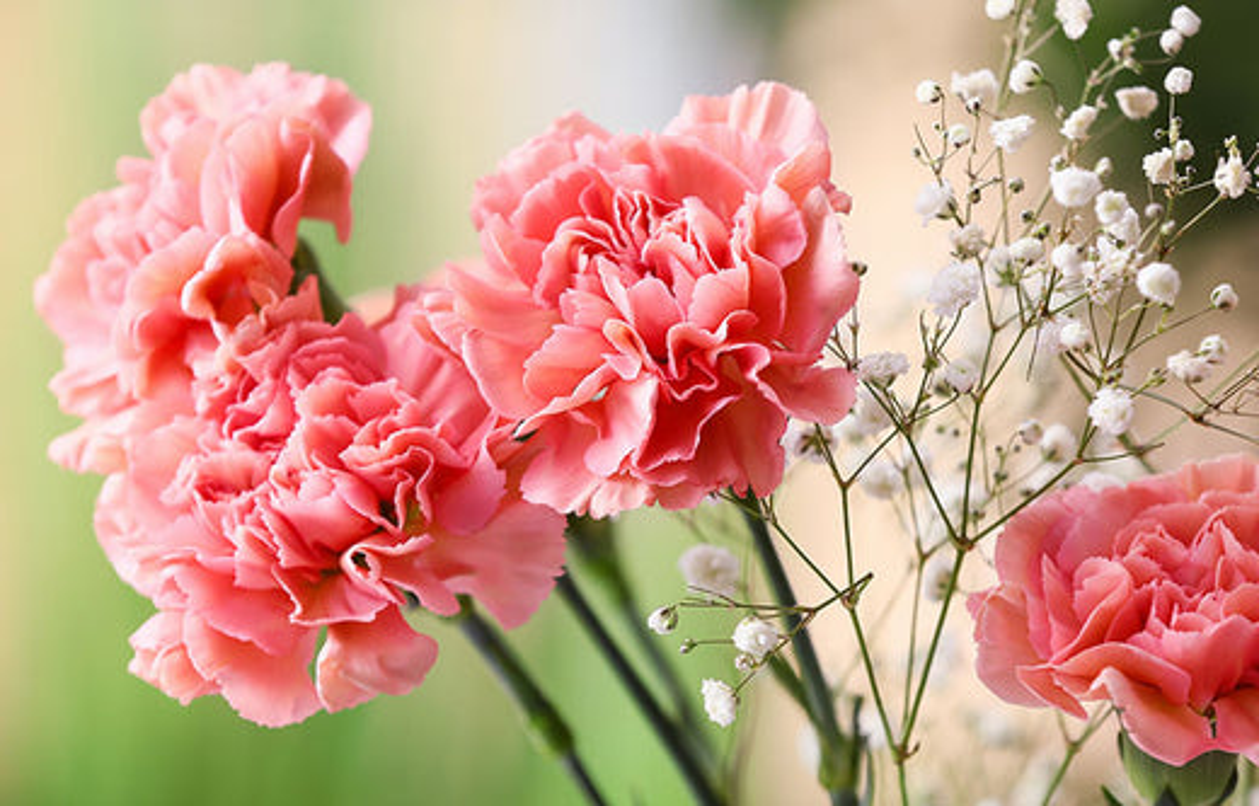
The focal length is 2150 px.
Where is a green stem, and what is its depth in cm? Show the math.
Position in the image: (807, 666)
Endpoints: (749, 497), (853, 804)
Apparent size = √((853 - 749)² + (804 - 497)²) = 324 px
Actual size ≈ 4.8 cm
Distance from the camera = focal length × actual size / apparent size = 2150 × 4.8 / 324 = 31.9 cm
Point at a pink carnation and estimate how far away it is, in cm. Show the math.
Position in the image: (320, 516)
Endpoints: (131, 666), (485, 405)
Apparent size = √((485 - 131)² + (666 - 405)²) = 440 px
Actual size ≈ 6.3 cm
Distance from the camera = focal length × actual size / apparent size = 2150 × 6.3 / 440 = 30.8 cm
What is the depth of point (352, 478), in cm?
30.4
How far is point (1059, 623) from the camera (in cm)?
29.6
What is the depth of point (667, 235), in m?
0.291
